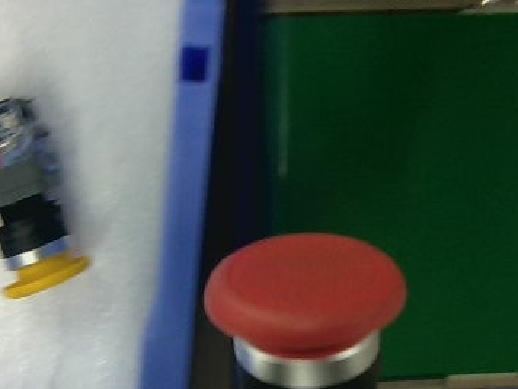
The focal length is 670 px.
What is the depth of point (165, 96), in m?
0.300
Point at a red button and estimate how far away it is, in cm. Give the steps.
Position in the image: (301, 295)
Edge pixels: (205, 295), (406, 295)
Apparent span = 406 − 205 = 201 px
True span ≈ 4.2 cm
Depth = focal length × true span / apparent span = 670 × 4.2 / 201 = 14.0 cm
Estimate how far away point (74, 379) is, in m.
0.317
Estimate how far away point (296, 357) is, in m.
0.133
